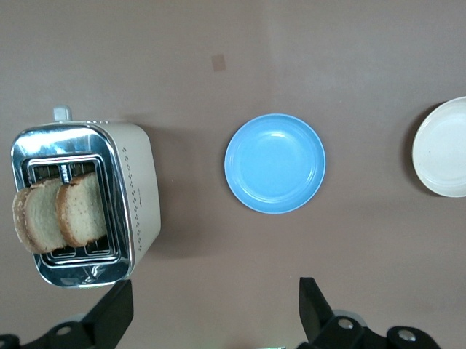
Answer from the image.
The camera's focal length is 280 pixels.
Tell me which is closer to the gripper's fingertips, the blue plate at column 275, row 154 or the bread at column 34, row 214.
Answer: bread
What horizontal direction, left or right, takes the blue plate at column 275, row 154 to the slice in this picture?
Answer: left
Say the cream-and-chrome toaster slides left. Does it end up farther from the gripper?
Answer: Yes
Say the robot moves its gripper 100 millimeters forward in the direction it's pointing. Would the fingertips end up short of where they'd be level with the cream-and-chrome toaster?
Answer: Yes
